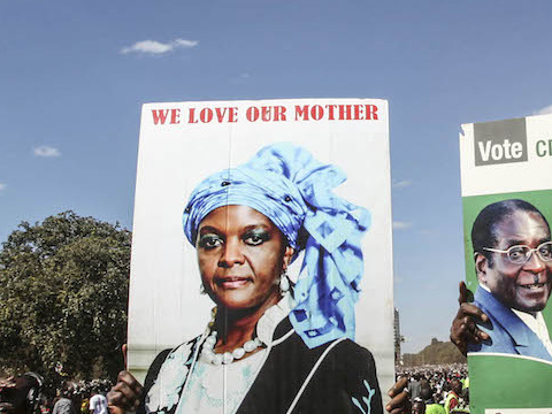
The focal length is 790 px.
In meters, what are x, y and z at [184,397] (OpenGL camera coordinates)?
(-0.35, -0.74, -3.09)

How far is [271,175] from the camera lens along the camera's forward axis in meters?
3.21

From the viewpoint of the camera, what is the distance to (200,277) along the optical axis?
125 inches

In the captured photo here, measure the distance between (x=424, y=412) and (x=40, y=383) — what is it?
238 inches

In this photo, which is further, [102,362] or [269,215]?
[102,362]

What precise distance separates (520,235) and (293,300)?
1073 millimetres

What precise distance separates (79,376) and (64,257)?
6.80m

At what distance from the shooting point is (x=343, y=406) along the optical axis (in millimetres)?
3044

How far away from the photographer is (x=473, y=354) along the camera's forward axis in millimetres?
3360

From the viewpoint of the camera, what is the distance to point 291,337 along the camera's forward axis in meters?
3.12

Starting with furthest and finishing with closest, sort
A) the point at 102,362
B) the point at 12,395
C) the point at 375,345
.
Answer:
the point at 102,362 → the point at 12,395 → the point at 375,345

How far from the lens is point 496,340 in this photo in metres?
3.34

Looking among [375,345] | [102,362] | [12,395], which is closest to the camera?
[375,345]

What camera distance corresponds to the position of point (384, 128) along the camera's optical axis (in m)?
3.16

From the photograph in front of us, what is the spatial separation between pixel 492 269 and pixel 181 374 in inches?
55.3

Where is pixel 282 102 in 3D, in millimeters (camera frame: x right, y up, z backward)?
(29, 426, -3241)

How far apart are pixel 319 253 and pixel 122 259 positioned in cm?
3273

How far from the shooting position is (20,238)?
39.4 metres

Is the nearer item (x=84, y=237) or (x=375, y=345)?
(x=375, y=345)

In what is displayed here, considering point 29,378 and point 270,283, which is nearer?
point 270,283

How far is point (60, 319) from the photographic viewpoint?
34.3 metres

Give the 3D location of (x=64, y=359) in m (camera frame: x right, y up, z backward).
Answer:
(-8.70, -6.34, -33.60)

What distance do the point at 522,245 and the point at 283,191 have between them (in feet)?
3.61
